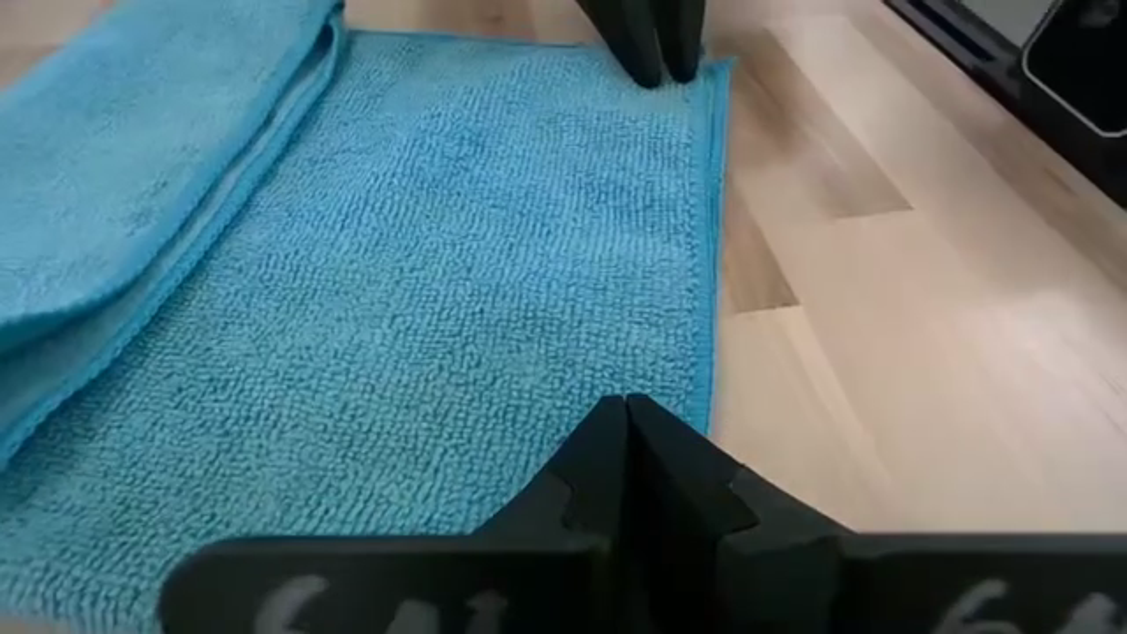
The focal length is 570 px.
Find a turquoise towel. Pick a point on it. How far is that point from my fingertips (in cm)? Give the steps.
Where the fingertips would meet: at (621, 422), depth ≈ 11.0 cm
Turquoise towel: at (451, 280), depth ≈ 13.6 cm
Forward = object depth - fingertip depth = 13.6 - 11.0 = 2.6 cm
Right of the fingertips ≈ -3.8 cm
Down from the fingertips ≈ -2.9 cm
Total distance = sqrt(forward^2 + right^2 + down^2) = sqrt(2.6^2 + (-3.8)^2 + (-2.9)^2) = 5.4 cm
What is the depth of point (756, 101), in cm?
18.2
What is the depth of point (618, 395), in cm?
11.7
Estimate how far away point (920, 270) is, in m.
0.138
